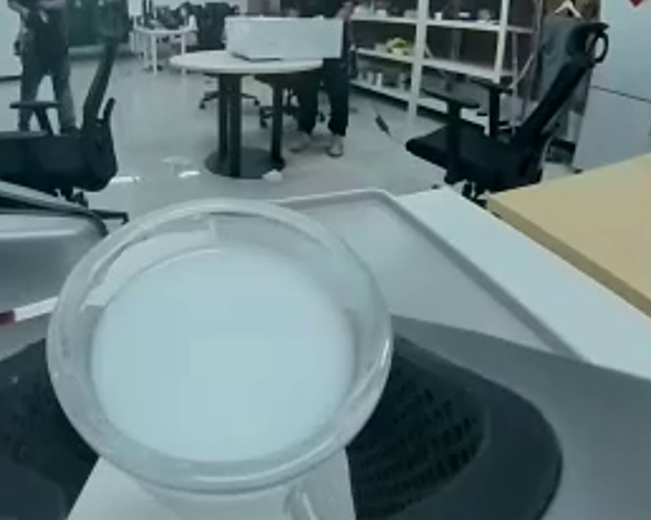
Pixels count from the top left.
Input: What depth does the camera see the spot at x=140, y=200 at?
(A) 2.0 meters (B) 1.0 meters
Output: (A) 2.0 meters
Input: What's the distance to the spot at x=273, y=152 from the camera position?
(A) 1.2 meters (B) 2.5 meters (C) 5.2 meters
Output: (B) 2.5 meters
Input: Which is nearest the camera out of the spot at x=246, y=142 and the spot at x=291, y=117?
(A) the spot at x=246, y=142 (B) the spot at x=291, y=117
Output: (A) the spot at x=246, y=142
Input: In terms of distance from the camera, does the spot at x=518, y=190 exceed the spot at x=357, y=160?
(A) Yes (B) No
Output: (B) No
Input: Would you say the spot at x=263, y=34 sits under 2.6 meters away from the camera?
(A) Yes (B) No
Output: (A) Yes
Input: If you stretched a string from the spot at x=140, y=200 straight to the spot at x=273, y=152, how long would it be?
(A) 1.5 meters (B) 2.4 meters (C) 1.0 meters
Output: (C) 1.0 meters
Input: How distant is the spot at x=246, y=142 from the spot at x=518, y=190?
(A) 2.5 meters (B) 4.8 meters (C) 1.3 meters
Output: (A) 2.5 meters
